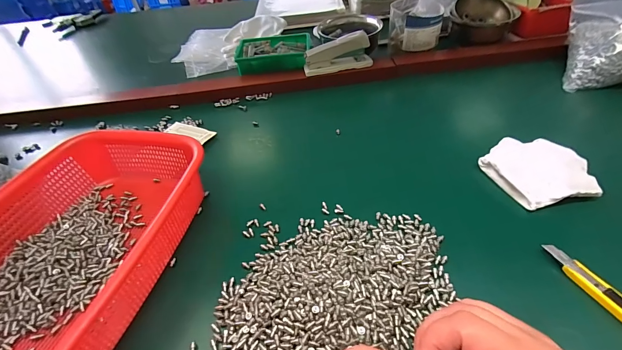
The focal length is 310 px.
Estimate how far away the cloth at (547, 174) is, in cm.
37.1
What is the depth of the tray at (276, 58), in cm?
61.5
